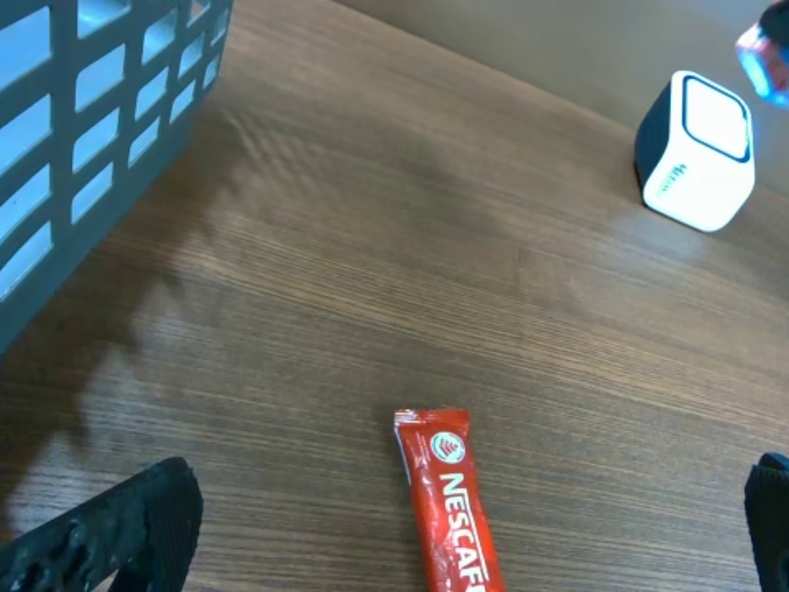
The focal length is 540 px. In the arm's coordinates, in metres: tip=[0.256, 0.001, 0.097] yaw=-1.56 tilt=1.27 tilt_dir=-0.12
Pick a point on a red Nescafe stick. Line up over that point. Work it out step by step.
Red Nescafe stick: pixel (462, 564)
Spot straight below the gripper: below the picture
Gap right in the picture ≈ 0.038 m
Gap up in the picture ≈ 0.023 m
Picture right, in the arm's axes = (cos(yaw), sin(yaw)) = (cos(-1.56), sin(-1.56)) = (0.011, -1.000)
Picture up, in the arm's axes = (-sin(yaw), cos(yaw)) = (1.000, 0.011)
Move = gap right · picture right + gap up · picture up = 0.038 · (0.011, -1.000) + 0.023 · (1.000, 0.011) = (0.023, -0.038) m
Goal = tip + move = (0.256, 0.001) + (0.023, -0.038) = (0.279, -0.037) m
Distance to move = √(0.023² + (-0.038)²) = 0.044 m
Already lined up (within 0.02 m)? 0.044 ≥ 0.02, so no
